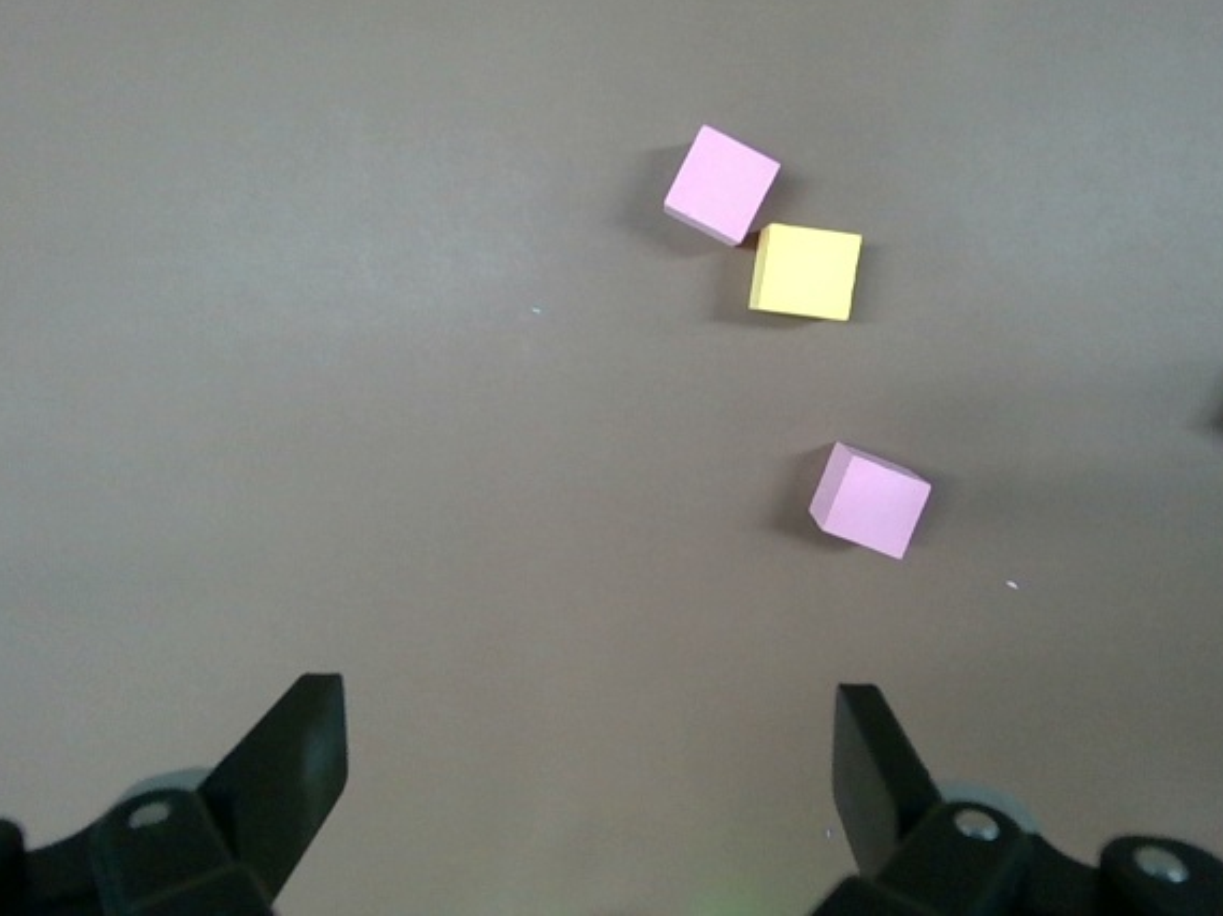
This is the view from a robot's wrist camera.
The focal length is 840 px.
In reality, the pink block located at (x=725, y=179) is 6.0 cm wide.
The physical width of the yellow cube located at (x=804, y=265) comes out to 7.0 cm.
